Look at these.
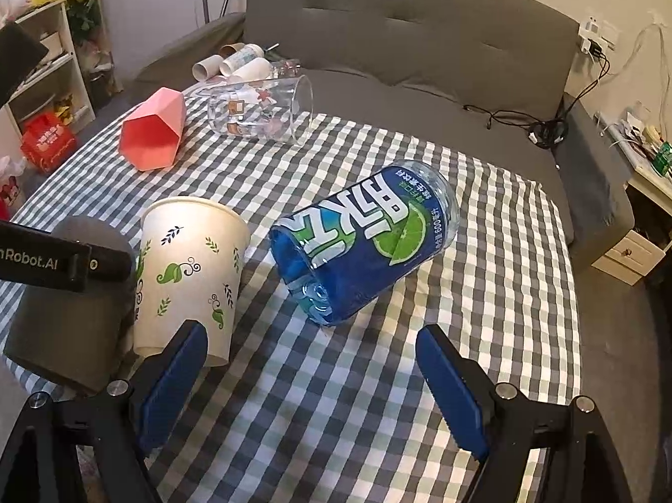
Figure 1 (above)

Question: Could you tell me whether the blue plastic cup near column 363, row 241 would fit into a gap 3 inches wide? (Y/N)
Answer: Y.

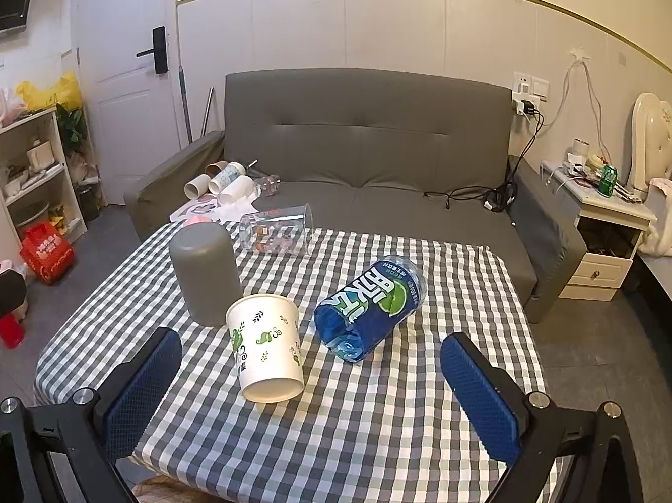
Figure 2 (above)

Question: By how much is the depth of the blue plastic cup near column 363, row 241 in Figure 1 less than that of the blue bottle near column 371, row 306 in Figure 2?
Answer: 4.5 inches.

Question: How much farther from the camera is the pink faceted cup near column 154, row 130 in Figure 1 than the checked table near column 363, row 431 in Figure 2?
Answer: 1.4 inches.

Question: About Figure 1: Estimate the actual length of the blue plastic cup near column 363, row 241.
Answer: 4.8 inches.

